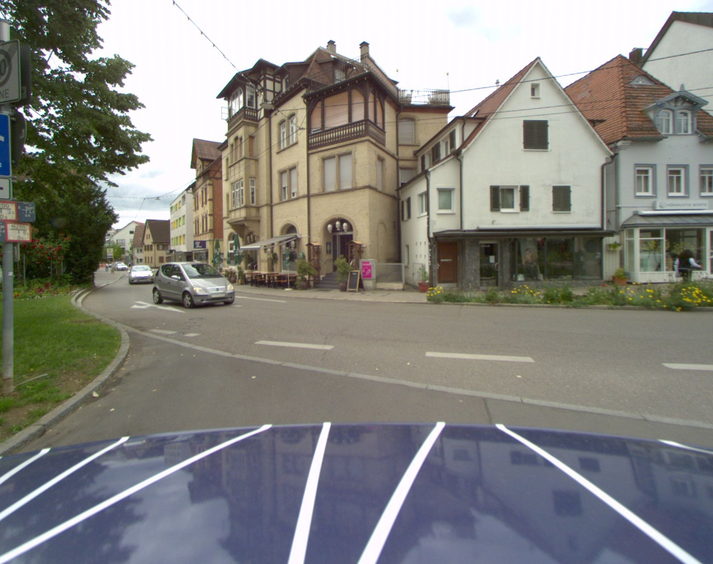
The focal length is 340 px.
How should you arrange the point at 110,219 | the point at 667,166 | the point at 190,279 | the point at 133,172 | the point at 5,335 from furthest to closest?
1. the point at 110,219
2. the point at 667,166
3. the point at 190,279
4. the point at 133,172
5. the point at 5,335

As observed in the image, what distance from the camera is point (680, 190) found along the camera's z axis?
652 inches

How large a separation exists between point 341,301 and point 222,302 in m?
4.77

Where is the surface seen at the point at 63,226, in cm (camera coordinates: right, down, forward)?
(-1589, -293, 1669)

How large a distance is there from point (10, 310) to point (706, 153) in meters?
28.1

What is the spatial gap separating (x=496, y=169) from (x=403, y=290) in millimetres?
6771

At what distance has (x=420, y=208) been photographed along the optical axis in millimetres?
16859

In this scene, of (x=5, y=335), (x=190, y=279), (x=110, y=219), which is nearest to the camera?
(x=5, y=335)

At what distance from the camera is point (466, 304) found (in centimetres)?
1208

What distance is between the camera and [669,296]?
10.7 metres

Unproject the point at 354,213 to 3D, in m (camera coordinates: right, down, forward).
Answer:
(-0.16, -3.60, 17.36)

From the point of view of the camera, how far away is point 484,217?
15148mm

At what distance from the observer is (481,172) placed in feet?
48.9

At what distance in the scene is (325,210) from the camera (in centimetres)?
1859

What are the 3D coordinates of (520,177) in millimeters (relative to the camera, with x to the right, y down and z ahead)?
(7169, -4611, 15225)

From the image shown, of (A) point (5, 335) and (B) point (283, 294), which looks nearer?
(A) point (5, 335)

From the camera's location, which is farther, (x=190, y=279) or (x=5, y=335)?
(x=190, y=279)

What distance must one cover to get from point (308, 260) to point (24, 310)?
466 inches

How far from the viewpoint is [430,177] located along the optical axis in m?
15.0

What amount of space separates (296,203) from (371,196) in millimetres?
4995

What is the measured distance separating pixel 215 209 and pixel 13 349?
32.2 m

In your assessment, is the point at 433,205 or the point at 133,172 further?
the point at 433,205

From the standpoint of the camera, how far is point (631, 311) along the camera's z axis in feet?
34.6
